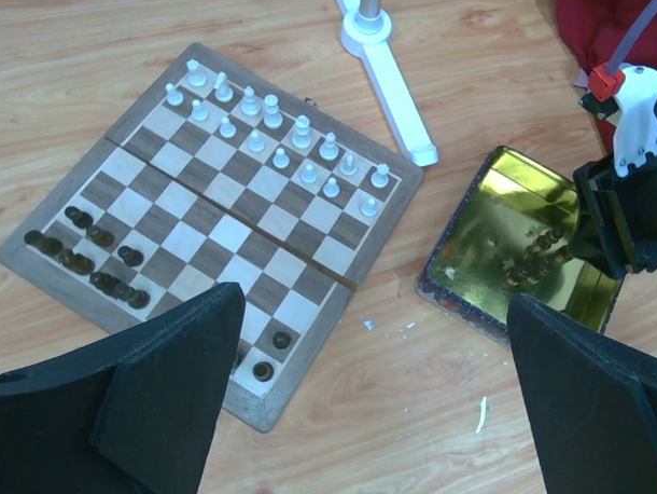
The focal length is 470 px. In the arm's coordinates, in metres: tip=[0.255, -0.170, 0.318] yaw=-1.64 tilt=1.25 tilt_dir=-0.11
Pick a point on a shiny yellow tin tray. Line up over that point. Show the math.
Shiny yellow tin tray: at (499, 257)
Where the gripper would land: (334, 379)
Offset right in the picture ~ 0.165 m
Offset up in the picture ~ 0.128 m
Picture right, in the arm's axes = (cos(yaw), sin(yaw)) = (cos(-1.64), sin(-1.64)) = (-0.069, -0.998)
Picture up, in the arm's axes = (-sin(yaw), cos(yaw)) = (0.998, -0.069)
Move = offset right * picture right + offset up * picture up = 0.165 * (-0.069, -0.998) + 0.128 * (0.998, -0.069) = (0.116, -0.174) m
New position = tip + move = (0.255, -0.170) + (0.116, -0.174) = (0.371, -0.344) m
Distance to move = sqrt(0.116**2 + (-0.174)**2) = 0.209 m
Already lined up (within 0.02 m)? 0.209 >= 0.02, so no
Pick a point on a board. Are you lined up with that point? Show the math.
Board: at (191, 197)
Where the gripper would land: (334, 379)
Offset right in the picture ~ -0.146 m
Offset up in the picture ~ 0.158 m
Picture right, in the arm's axes = (cos(yaw), sin(yaw)) = (cos(-1.64), sin(-1.64)) = (-0.069, -0.998)
Picture up, in the arm's axes = (-sin(yaw), cos(yaw)) = (0.998, -0.069)
Move = offset right * picture right + offset up * picture up = -0.146 * (-0.069, -0.998) + 0.158 * (0.998, -0.069) = (0.168, 0.135) m
New position = tip + move = (0.255, -0.170) + (0.168, 0.135) = (0.423, -0.035) m
Distance to move = sqrt(0.168**2 + 0.135**2) = 0.216 m
Lined up (within 0.02 m)? 0.216 >= 0.02, so no
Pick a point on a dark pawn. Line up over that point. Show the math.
Dark pawn: at (49, 245)
Where the gripper would land: (334, 379)
Offset right in the picture ~ -0.254 m
Offset up in the picture ~ 0.098 m
Picture right, in the arm's axes = (cos(yaw), sin(yaw)) = (cos(-1.64), sin(-1.64)) = (-0.069, -0.998)
Picture up, in the arm's axes = (-sin(yaw), cos(yaw)) = (0.998, -0.069)
Move = offset right * picture right + offset up * picture up = -0.254 * (-0.069, -0.998) + 0.098 * (0.998, -0.069) = (0.115, 0.247) m
New position = tip + move = (0.255, -0.170) + (0.115, 0.247) = (0.370, 0.077) m
Distance to move = sqrt(0.115**2 + 0.247**2) = 0.272 m
Already lined up (within 0.02 m)? 0.272 >= 0.02, so no
